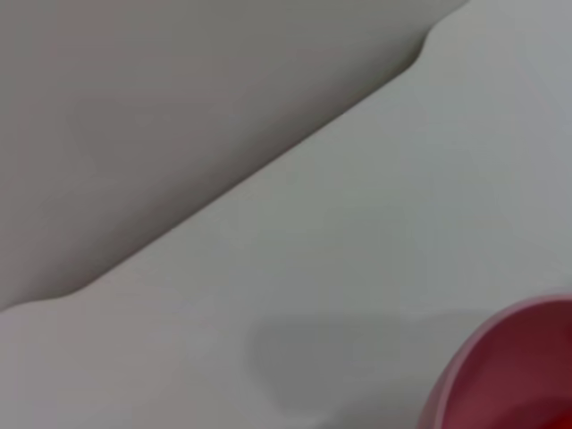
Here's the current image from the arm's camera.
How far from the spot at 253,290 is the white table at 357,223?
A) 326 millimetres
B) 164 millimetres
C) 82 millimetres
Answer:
C
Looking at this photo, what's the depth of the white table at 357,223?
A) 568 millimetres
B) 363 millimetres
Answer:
B
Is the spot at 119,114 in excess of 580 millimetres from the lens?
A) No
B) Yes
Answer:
A
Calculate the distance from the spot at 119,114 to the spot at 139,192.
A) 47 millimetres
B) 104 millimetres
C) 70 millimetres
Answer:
C
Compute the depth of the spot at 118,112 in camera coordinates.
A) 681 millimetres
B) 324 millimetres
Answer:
B
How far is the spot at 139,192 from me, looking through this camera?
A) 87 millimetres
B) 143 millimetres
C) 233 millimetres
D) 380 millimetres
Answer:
D
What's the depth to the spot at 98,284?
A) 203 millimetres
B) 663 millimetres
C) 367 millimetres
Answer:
C
